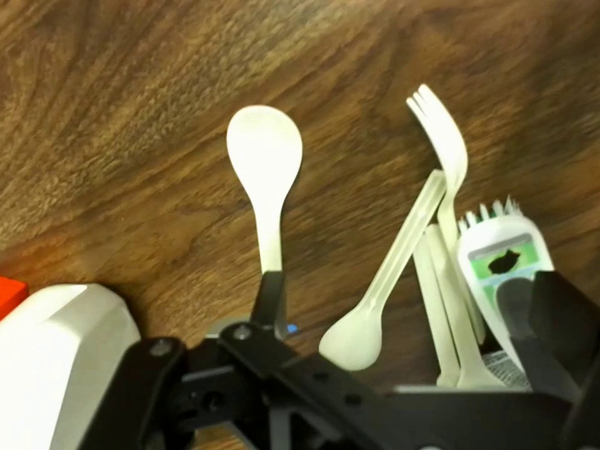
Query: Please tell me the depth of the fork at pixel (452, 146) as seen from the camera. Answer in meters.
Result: Close to 0.204 meters.
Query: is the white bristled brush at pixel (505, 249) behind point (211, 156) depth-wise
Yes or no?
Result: no
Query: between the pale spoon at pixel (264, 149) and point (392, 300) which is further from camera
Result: Farther: point (392, 300)
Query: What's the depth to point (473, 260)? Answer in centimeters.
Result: Roughly 21.2 centimeters.
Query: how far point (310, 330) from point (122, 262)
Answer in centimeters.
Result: Approximately 12.1 centimeters.
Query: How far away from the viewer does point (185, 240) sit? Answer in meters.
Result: Approximately 0.267 meters.
